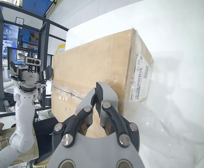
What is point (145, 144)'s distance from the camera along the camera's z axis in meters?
0.228

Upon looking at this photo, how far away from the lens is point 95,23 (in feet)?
1.185

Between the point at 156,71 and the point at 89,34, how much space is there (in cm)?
36.1

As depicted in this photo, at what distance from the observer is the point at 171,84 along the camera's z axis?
7.17 inches

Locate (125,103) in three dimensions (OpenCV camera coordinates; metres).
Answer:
(0.037, 0.029, 0.111)

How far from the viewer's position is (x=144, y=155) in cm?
22.8

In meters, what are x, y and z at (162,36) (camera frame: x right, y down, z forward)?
(0.165, -0.128, 0.189)

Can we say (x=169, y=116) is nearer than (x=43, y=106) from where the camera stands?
Yes

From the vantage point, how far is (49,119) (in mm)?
807

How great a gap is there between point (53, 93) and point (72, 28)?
47.9 centimetres

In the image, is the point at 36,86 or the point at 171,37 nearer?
the point at 171,37

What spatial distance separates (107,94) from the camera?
9.3cm

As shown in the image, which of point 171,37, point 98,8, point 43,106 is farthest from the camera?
point 98,8

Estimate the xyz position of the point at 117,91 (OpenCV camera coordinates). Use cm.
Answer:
(2.5, 1.1, 11.1)

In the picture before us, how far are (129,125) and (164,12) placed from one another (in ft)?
0.969

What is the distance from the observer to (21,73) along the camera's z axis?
0.266 m

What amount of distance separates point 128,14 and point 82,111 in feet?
1.115

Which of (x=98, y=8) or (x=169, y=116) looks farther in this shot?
(x=98, y=8)

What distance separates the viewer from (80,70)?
0.539 feet

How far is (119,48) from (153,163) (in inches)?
13.20

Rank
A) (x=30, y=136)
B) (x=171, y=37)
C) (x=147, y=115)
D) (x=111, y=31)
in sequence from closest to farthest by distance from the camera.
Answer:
1. (x=171, y=37)
2. (x=147, y=115)
3. (x=111, y=31)
4. (x=30, y=136)

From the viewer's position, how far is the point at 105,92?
0.307 feet

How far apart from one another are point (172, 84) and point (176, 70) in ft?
0.112
